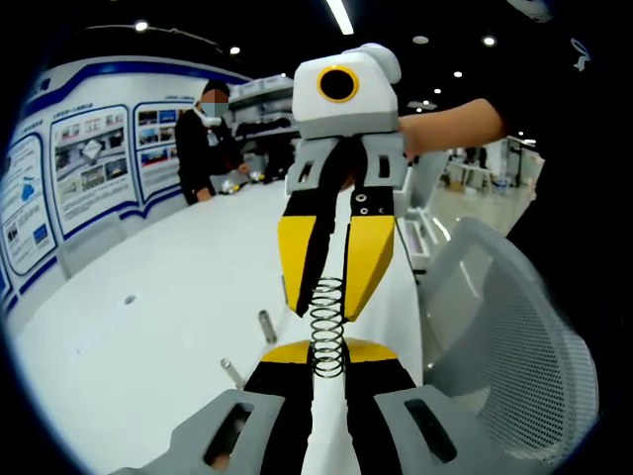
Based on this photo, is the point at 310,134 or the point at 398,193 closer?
the point at 398,193

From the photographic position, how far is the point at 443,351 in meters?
0.237

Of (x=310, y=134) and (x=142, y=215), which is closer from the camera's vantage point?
(x=310, y=134)

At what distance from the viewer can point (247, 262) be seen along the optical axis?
19.01 inches

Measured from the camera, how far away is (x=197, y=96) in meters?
1.881

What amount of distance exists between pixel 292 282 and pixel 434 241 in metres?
0.621

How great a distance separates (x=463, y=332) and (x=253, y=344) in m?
0.301

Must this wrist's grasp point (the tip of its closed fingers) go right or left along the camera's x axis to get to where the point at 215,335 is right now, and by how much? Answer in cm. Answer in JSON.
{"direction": "left", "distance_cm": 17.2}

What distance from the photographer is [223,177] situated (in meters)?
1.394

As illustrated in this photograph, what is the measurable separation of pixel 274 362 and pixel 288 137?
2563mm

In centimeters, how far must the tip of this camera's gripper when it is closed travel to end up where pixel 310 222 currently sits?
7.0

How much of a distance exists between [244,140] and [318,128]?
2605mm

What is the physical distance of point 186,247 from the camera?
0.571 m

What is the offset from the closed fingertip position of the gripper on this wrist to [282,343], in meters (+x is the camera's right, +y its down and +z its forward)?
(-0.059, 0.087, 0.157)

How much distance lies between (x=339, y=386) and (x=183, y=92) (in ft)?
9.909

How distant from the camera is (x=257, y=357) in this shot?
0.818 ft

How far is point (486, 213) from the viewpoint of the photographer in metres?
2.674

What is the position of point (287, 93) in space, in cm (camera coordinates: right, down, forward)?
(-43.2, -189.0, 215.5)

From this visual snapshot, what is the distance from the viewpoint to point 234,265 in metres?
0.472

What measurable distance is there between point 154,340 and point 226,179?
1.394 meters

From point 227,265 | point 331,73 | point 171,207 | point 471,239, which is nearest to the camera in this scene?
point 331,73

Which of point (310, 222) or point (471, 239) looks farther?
point (471, 239)

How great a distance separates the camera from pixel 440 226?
7.750ft

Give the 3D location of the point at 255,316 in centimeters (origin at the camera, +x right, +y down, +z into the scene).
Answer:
(-11.0, 12.4, 32.4)

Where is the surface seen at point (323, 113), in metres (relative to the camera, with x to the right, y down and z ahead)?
(0.002, -0.090, 0.127)

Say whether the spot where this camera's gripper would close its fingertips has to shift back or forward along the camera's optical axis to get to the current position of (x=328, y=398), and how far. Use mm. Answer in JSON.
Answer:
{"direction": "forward", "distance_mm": 80}

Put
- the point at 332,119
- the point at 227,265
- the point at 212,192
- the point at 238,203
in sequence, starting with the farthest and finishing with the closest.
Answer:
the point at 212,192 → the point at 238,203 → the point at 227,265 → the point at 332,119
